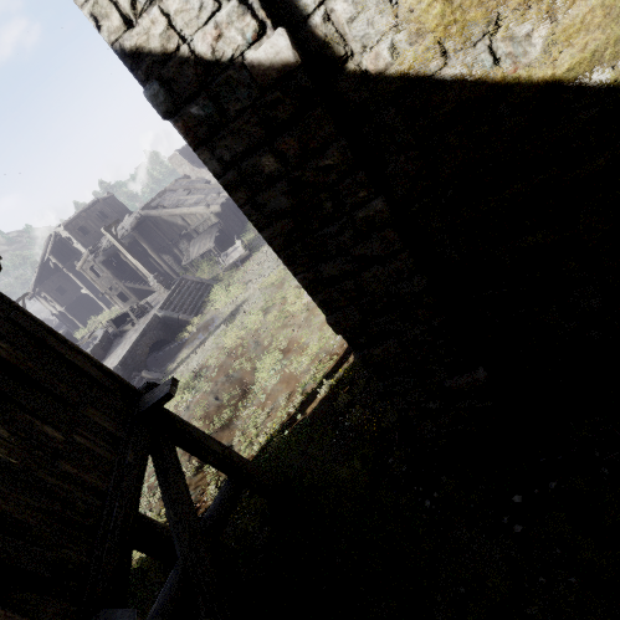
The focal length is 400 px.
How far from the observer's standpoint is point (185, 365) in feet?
58.4

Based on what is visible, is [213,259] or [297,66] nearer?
[297,66]

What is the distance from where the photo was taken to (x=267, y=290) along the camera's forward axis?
18703mm

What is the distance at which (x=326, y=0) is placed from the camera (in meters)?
3.36

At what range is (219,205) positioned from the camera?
3029 cm

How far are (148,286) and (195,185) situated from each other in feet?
31.0

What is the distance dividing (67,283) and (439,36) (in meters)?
47.4

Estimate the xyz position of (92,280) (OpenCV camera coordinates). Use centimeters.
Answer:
(-1784, -239, 3350)

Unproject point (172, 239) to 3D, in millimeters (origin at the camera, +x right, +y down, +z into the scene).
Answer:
(-11039, -5631, 32556)

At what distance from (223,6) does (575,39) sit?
2856 mm

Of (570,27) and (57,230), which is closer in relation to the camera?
(570,27)

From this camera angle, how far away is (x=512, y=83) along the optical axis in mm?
3452

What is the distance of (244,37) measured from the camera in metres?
3.36

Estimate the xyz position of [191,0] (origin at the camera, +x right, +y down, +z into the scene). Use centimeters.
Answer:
(-94, -246, 327)

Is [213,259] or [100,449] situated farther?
[213,259]

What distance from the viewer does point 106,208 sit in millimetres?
41242

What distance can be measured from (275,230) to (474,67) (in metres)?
2.36

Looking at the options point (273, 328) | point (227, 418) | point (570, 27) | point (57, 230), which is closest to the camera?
point (570, 27)

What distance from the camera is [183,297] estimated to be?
23479 millimetres

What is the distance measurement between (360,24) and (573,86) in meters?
1.92

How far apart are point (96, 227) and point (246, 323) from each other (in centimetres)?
3091

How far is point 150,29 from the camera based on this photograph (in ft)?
11.3

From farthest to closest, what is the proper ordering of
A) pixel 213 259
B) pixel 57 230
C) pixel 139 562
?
pixel 57 230
pixel 213 259
pixel 139 562
